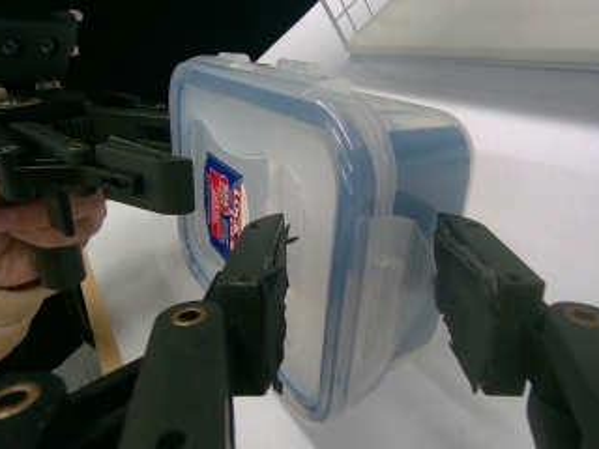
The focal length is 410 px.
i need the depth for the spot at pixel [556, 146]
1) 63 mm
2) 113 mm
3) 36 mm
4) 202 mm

4)

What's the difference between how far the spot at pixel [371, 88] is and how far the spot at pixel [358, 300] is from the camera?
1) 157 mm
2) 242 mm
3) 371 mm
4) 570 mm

2)

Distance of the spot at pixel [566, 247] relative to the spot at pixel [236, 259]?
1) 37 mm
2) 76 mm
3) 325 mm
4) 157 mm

4)

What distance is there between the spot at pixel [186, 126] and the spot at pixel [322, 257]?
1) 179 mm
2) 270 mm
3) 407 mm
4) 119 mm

4)

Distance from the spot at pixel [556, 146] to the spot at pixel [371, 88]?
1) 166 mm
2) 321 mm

1)

